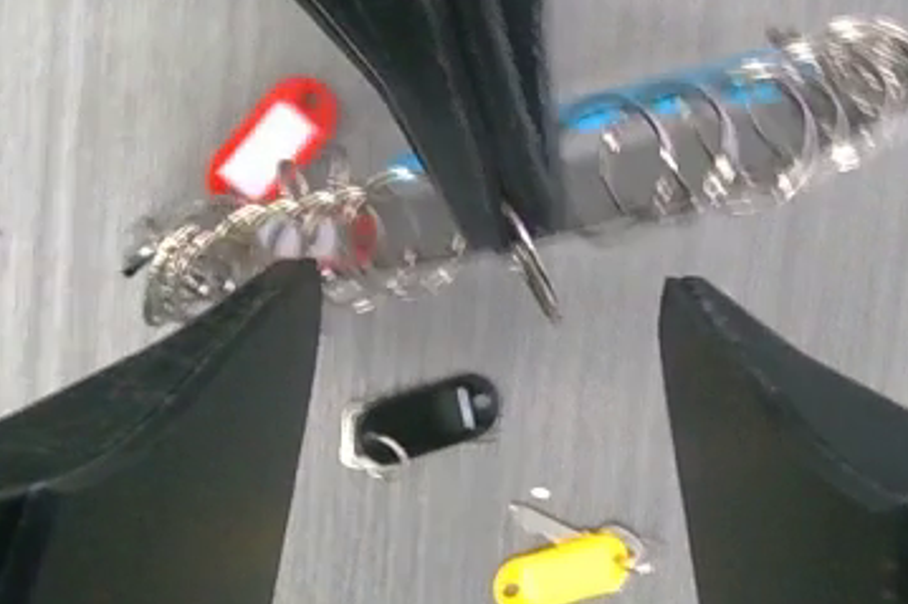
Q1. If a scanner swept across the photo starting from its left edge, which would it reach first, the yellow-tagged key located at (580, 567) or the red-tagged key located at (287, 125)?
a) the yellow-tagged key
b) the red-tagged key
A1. b) the red-tagged key

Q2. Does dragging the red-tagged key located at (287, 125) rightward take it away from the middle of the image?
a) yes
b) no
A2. b) no

